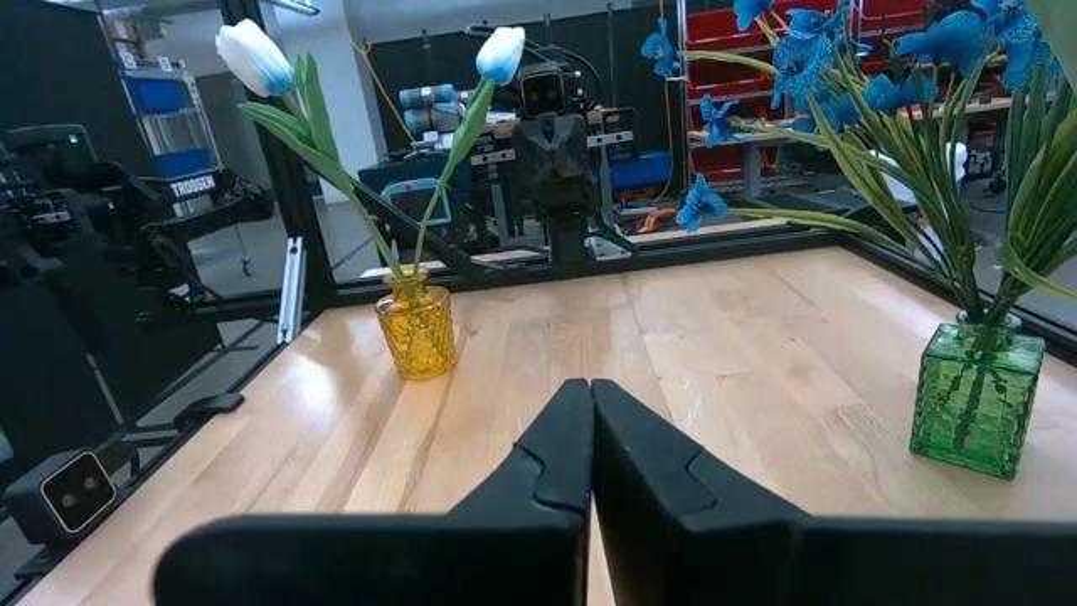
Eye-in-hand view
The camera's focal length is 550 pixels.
How long is the green vase in actual size?
It's about 8.4cm long.
Give the depth of the green vase relative to the camera.
The camera is 30.7cm from the green vase.
